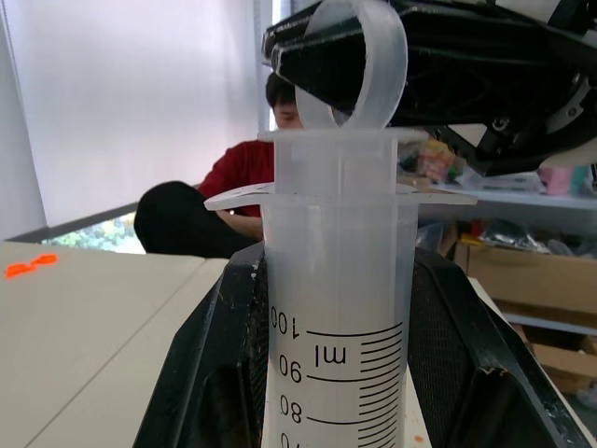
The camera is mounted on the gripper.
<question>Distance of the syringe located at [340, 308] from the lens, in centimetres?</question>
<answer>Roughly 7.9 cm from the viewpoint.</answer>
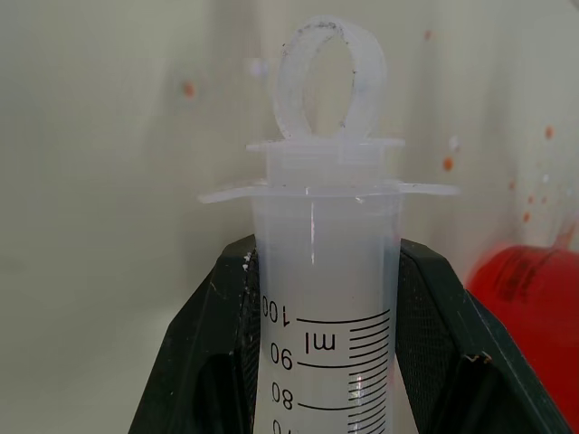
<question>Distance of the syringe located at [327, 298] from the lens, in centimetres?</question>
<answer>Roughly 8.1 cm from the viewpoint.</answer>
